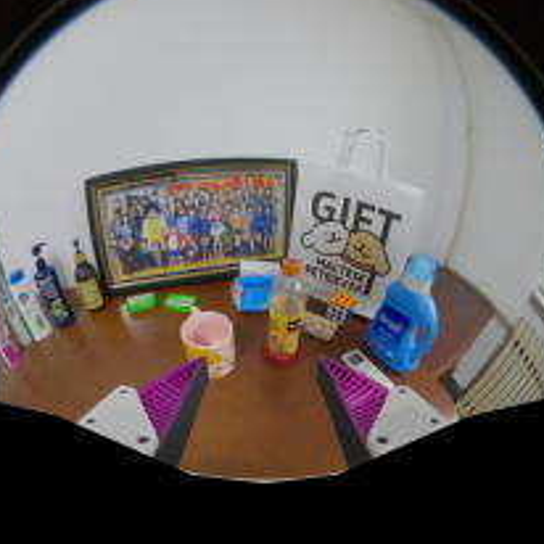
Prompt: Please tell me the depth of the spot at pixel x=254, y=265 as seen from the camera. (Unit: millimeters) Answer in JSON.
Response: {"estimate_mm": 545}

Prompt: what depth is the worktop at x=128, y=376 at
(Unit: millimeters) Answer in JSON.
Response: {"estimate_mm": 361}

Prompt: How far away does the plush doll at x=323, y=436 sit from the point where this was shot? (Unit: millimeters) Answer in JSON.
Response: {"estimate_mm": null}

